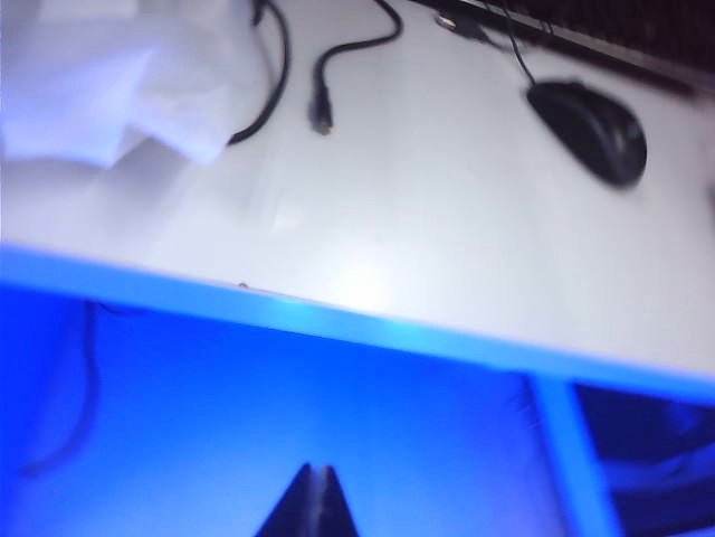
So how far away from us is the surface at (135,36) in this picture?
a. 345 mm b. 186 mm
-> b
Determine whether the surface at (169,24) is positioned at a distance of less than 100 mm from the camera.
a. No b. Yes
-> a
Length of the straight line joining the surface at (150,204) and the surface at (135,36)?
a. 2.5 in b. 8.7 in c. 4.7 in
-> a
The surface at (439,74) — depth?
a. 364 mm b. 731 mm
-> a
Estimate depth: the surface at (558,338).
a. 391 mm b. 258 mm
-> b
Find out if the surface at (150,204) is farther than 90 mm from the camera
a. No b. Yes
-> b
